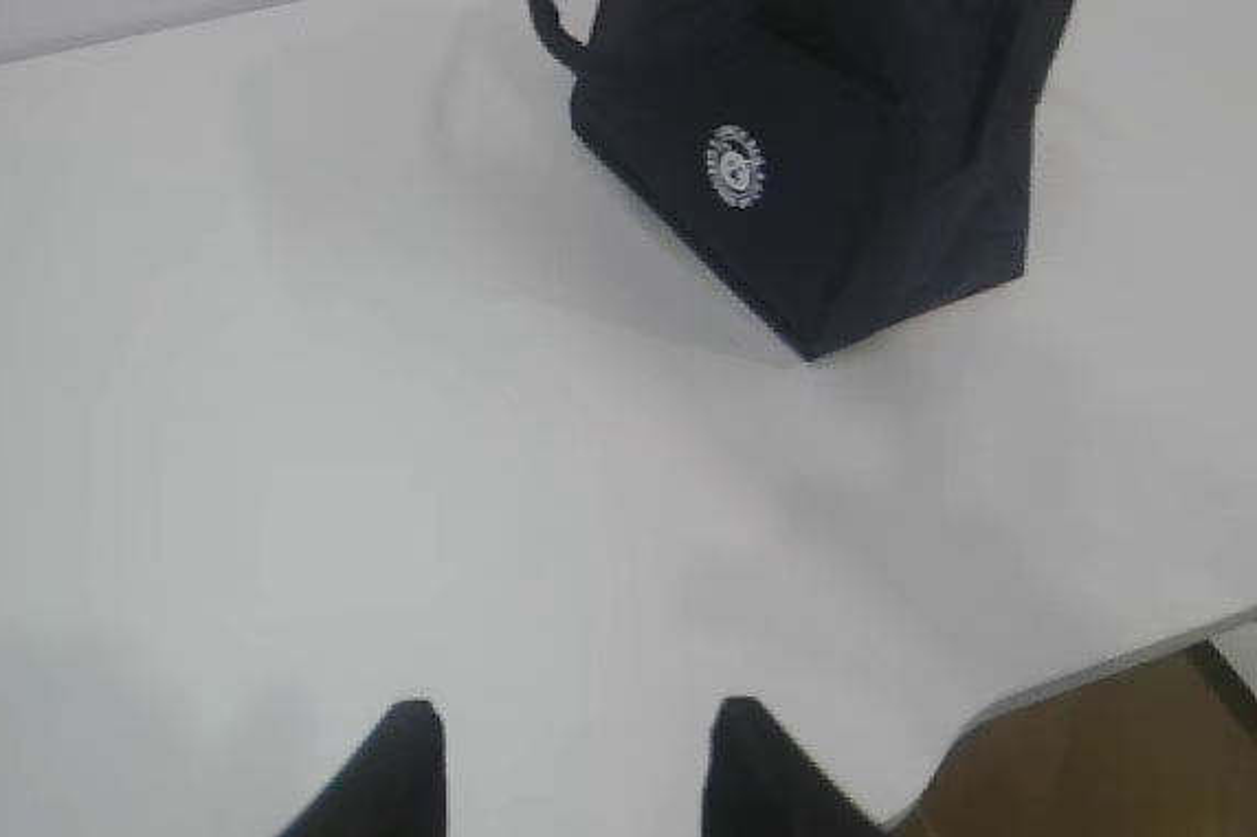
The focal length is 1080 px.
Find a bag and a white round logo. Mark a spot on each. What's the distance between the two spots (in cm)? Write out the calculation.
Bag: at (833, 148), depth: about 39.9 cm
White round logo: at (732, 154), depth: about 44.6 cm
Offset in the image plane: about 3.2 cm
Depth offset = 44.6 - 39.9 = 4.7 cm
Distance = sqrt(offset in the image plane^2 + depth offset^2) = sqrt(3.2^2 + 4.7^2) = 5.7 cm
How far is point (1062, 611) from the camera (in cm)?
38.9
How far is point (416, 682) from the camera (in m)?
0.38
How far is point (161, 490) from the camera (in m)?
0.44
